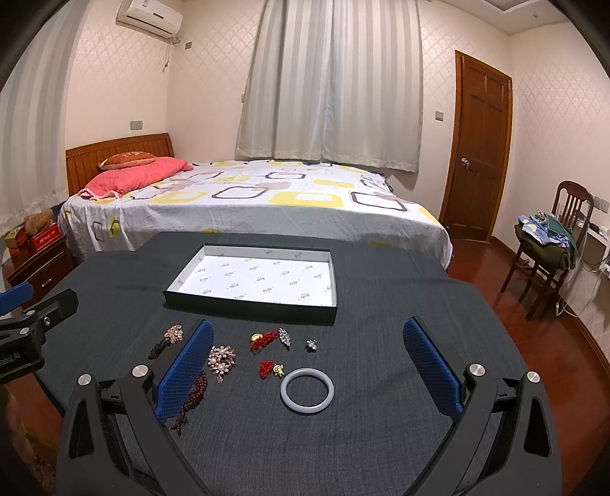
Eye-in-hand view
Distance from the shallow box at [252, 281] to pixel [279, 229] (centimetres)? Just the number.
30.1
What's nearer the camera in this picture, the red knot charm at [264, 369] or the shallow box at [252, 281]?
red knot charm
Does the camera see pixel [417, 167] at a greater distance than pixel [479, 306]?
Yes.
